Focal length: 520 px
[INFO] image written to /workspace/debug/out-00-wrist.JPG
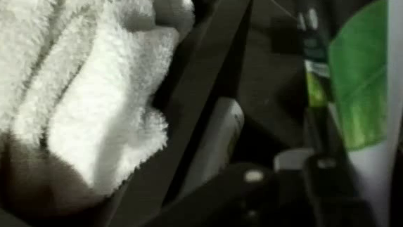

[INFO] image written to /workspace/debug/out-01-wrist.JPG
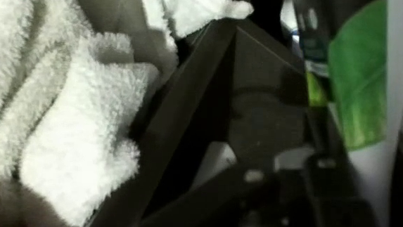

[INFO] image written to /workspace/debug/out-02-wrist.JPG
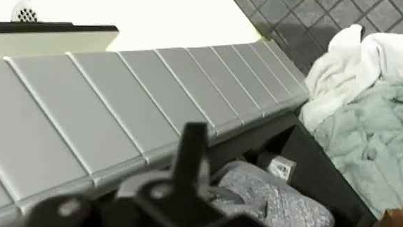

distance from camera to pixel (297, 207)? roughly 61.2 centimeters
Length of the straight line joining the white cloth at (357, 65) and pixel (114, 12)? roughly 46.1 centimeters
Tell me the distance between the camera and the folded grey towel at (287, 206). roughly 61.6 centimeters
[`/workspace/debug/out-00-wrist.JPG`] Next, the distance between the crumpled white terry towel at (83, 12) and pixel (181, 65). roughly 6.9 centimeters
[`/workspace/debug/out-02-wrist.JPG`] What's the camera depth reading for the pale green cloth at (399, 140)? roughly 89.5 centimeters
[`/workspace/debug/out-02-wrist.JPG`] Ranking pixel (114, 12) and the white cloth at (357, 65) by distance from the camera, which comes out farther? the white cloth at (357, 65)
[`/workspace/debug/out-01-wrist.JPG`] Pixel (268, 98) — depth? roughly 41.4 centimeters
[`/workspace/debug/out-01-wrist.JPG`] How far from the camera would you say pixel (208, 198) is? roughly 11.3 centimeters
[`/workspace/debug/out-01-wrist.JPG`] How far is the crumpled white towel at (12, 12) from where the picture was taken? roughly 24.4 centimeters
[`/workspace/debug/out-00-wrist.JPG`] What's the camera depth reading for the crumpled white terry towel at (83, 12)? roughly 25.7 centimeters
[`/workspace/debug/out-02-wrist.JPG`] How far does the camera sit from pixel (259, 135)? roughly 79.1 centimeters
